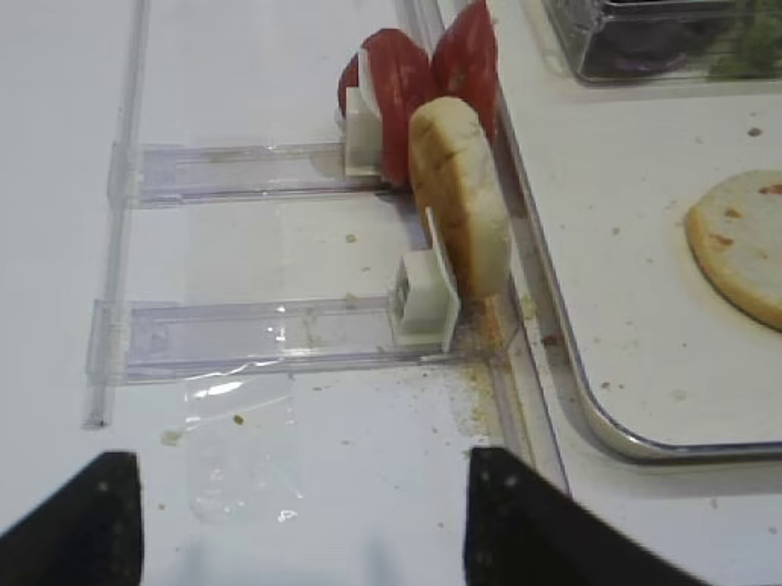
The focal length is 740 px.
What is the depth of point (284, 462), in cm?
29.5
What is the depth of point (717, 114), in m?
0.402
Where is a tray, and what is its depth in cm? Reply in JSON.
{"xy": [602, 427], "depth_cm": 29.2}
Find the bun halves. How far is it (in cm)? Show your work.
Position in the image: (463, 213)
Edges: (433, 100), (486, 298)
Size in pixels = sqrt((486 - 433)**2 + (298 - 100)**2) = 205 px
Actual size ~ 7.9 cm
Depth = focal length * actual size / size in pixels = 740 * 7.9 / 205 = 28.5 cm
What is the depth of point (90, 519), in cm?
9.5
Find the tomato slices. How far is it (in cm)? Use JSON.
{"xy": [412, 78], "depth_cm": 33.8}
